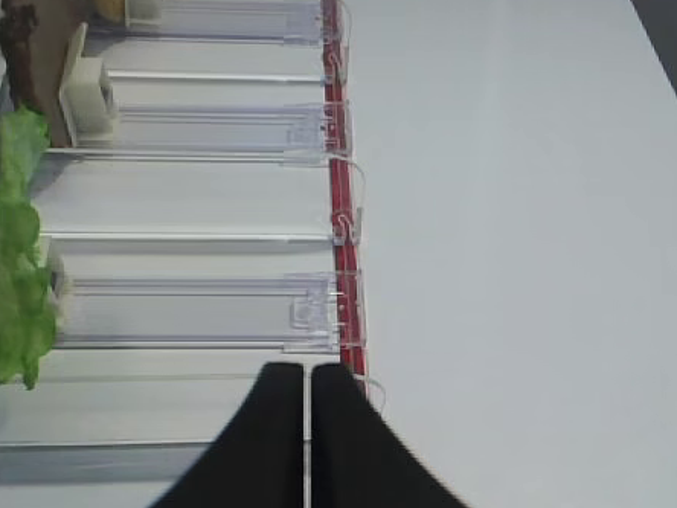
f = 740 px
Q: In which direction and by how much should the end effector translate sideways to align with the red strip at (342,223) (millimeters)? Roughly is fine. Use signs: + is left.
A: -17
Q: How far should the end effector advance along its axis to be level with the red strip at (342,223) (millimeters)? Roughly is fine.
A: 248
